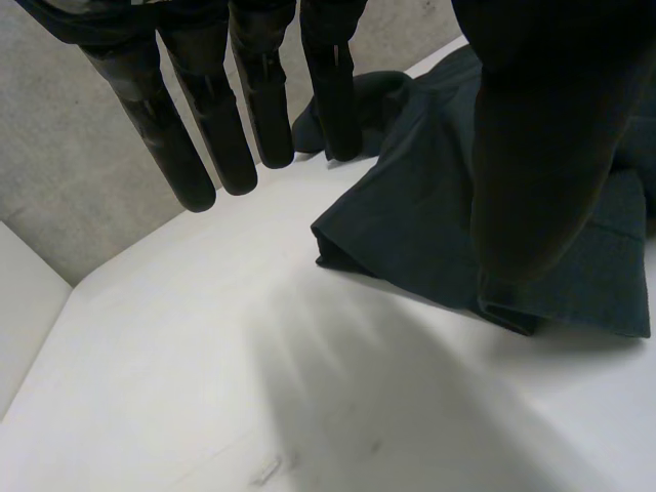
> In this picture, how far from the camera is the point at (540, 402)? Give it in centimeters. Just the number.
15.6
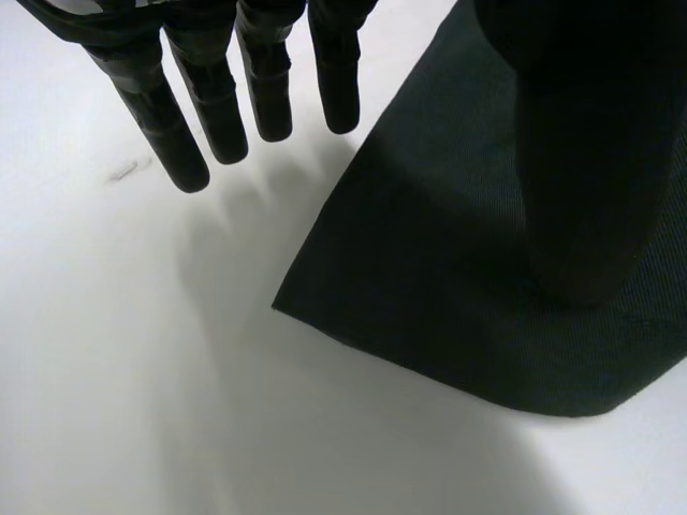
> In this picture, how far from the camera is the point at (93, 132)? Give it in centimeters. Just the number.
25.6
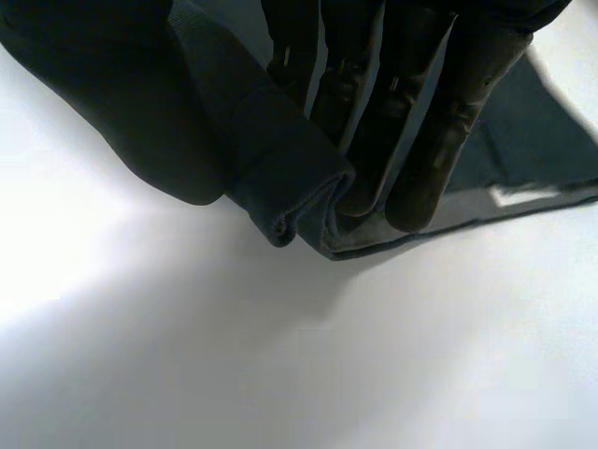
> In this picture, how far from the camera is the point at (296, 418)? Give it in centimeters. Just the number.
16.4
